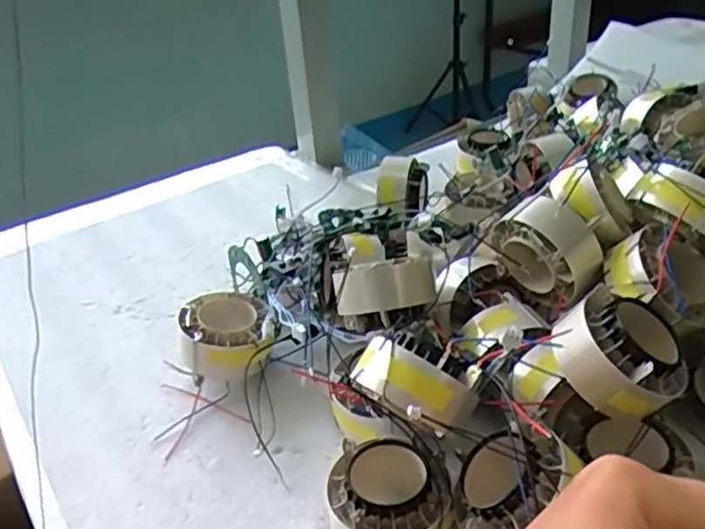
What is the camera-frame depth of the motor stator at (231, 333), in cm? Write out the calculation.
Edges: (177, 337), (274, 337)
Actual size parallel to the image plane: about 6.8 cm
Size in the image = 274 - 177 = 97 px
Focal length: about 660 px
Depth = focal length * actual size / size in the image = 660 * 6.8 / 97 = 46.3 cm
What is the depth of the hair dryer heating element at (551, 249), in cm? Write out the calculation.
Edges: (514, 207), (584, 293)
Actual size parallel to the image plane: about 6.9 cm
Size in the image = sqrt((584 - 514)^2 + (293 - 207)^2) = 111 px
Depth = focal length * actual size / size in the image = 660 * 6.9 / 111 = 41.0 cm
